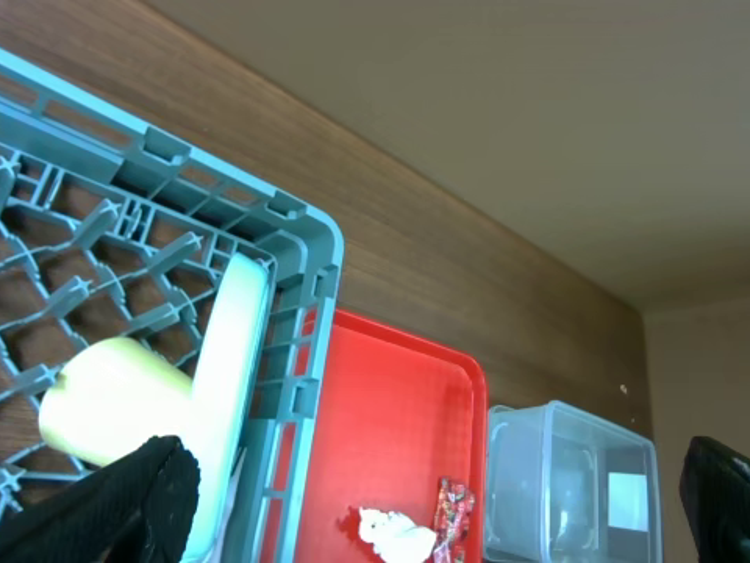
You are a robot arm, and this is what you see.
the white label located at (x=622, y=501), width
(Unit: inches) 2.2
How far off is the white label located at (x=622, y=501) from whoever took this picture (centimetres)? 77.0
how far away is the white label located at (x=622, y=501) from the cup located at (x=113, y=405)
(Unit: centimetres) 71.8
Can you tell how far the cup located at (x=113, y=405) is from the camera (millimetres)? 294
